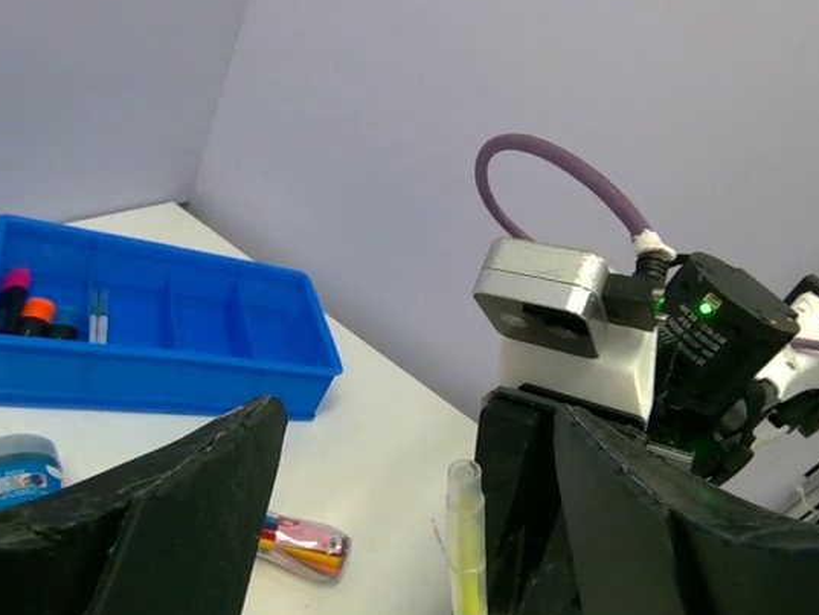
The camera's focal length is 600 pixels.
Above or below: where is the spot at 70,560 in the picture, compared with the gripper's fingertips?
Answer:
below
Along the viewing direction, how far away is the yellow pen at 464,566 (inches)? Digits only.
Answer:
8.0
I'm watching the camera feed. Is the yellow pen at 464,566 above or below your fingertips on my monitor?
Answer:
below
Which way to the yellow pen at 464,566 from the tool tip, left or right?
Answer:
right
